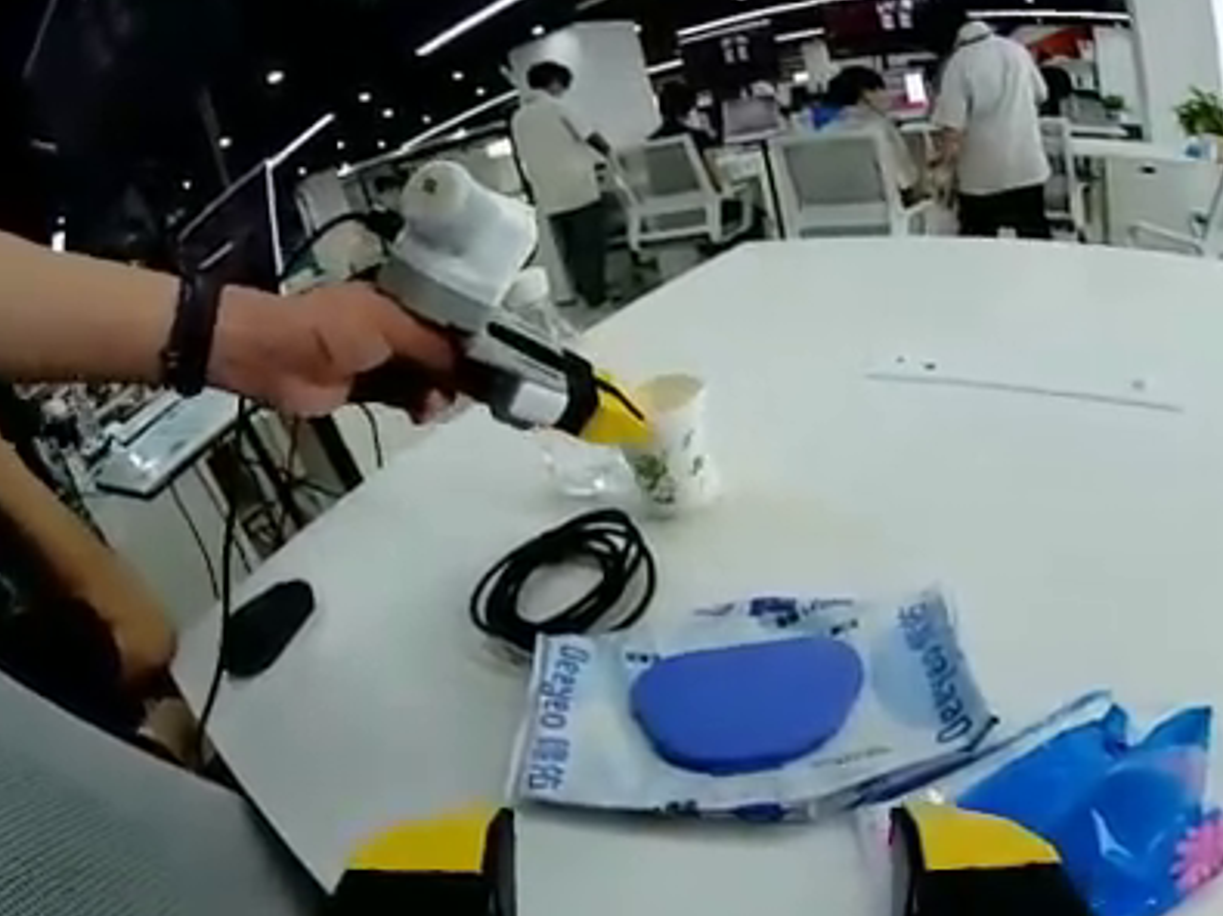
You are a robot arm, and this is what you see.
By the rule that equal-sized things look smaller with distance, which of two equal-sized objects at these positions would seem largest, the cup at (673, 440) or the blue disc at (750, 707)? The blue disc.
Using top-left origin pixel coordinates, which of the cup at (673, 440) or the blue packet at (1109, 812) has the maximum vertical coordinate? The blue packet.
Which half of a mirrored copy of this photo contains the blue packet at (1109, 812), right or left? Left.
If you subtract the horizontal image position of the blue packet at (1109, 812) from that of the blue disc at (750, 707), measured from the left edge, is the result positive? No.
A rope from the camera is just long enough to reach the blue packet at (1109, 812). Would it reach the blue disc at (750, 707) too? No.
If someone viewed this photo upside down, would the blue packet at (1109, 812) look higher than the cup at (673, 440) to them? Yes.
